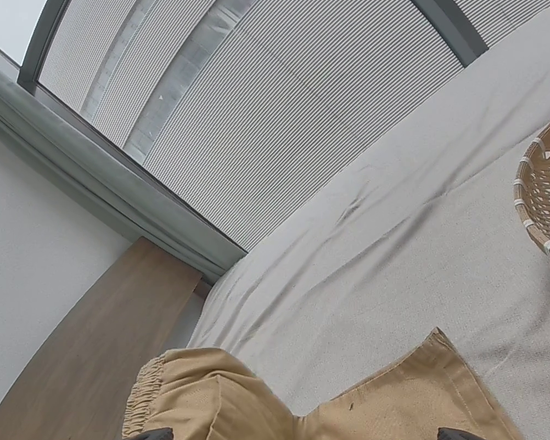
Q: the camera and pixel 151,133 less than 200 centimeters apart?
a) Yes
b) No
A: a
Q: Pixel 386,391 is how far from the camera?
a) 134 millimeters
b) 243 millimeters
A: b
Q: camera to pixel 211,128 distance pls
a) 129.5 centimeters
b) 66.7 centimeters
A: a
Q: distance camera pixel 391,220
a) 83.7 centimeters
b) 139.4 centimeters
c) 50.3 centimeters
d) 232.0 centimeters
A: c
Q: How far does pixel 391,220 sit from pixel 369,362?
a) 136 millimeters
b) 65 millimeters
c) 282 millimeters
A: c
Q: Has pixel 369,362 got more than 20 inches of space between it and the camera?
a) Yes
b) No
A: b
